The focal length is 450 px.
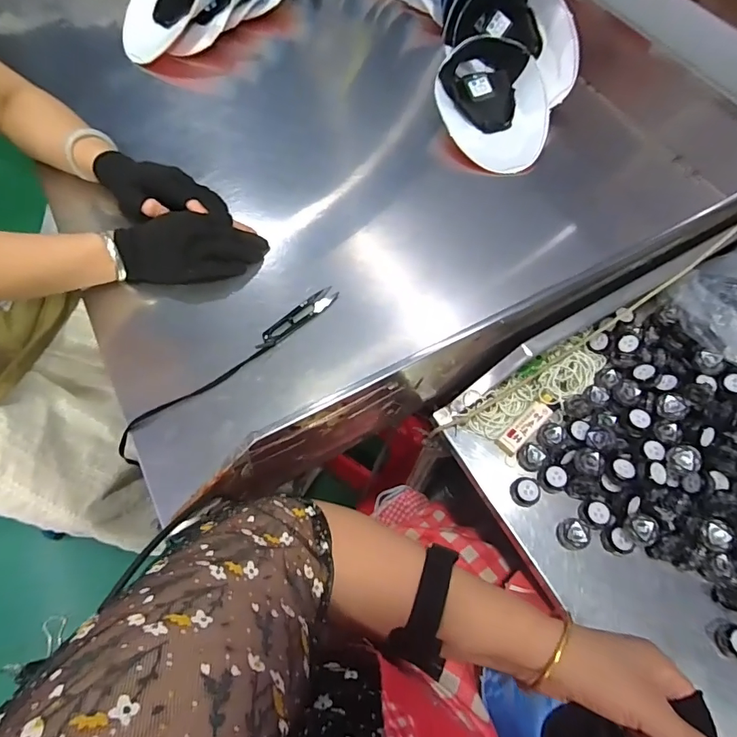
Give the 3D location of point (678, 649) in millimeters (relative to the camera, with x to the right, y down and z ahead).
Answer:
(278, 253, 403)

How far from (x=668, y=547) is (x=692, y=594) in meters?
0.053

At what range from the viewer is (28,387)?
0.683 m

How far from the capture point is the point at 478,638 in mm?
310

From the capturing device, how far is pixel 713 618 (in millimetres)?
398

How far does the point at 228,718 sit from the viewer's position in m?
0.161

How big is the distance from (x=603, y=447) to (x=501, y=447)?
9.6 centimetres

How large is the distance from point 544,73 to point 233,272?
0.536m

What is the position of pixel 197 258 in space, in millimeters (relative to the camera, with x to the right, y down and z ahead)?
(-196, -127, 514)

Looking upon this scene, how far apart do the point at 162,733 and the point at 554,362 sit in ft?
1.495

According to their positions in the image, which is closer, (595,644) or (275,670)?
(275,670)

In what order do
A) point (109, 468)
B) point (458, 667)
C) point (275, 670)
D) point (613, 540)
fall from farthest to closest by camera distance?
point (109, 468), point (613, 540), point (458, 667), point (275, 670)

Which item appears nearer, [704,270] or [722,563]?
[722,563]

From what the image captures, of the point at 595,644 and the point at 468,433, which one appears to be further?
the point at 468,433

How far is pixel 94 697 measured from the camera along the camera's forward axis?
0.481ft

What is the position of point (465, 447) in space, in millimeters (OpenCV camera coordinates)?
(103, 84, 477)

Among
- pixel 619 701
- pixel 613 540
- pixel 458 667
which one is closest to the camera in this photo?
pixel 619 701

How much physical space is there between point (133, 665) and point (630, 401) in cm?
47.4

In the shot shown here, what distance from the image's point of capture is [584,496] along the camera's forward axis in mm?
444

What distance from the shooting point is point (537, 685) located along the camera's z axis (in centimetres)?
30.4

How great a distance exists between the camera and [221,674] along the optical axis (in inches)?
6.75

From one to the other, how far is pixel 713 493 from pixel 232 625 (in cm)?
43.8

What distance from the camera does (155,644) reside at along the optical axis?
0.170 meters
